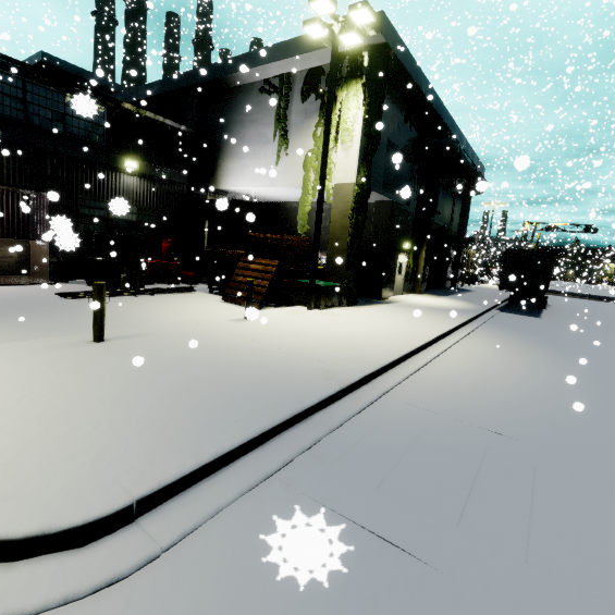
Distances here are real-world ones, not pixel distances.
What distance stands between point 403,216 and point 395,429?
53.1ft

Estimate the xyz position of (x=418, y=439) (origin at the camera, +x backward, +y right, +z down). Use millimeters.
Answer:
(-4854, 1553, 1825)

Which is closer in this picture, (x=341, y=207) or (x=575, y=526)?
(x=575, y=526)

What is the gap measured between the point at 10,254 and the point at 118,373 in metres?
13.4

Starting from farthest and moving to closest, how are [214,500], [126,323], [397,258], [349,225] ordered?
[397,258] > [349,225] > [126,323] > [214,500]

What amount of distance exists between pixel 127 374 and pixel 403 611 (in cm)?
472

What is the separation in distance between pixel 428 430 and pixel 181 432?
3412 mm

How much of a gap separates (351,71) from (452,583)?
15.1 meters

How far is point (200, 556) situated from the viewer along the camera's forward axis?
2837 millimetres

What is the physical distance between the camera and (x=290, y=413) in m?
4.68

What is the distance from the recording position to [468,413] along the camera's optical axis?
5841 mm

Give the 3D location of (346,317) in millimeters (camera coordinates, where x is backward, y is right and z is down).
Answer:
(-12074, 1379, 322)

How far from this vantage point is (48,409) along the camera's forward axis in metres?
4.32

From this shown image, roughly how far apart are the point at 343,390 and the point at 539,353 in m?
8.12

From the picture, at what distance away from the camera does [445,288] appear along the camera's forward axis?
29.1 meters

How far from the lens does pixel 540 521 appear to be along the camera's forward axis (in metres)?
3.46

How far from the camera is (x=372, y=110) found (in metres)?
13.2

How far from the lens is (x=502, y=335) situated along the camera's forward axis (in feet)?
41.8

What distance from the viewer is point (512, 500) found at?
3748 mm

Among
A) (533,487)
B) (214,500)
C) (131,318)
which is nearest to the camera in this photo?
(214,500)

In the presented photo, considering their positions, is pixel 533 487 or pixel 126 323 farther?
pixel 126 323

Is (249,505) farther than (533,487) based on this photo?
No

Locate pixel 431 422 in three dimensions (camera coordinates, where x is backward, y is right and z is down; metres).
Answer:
(-5.37, 1.92, 1.77)
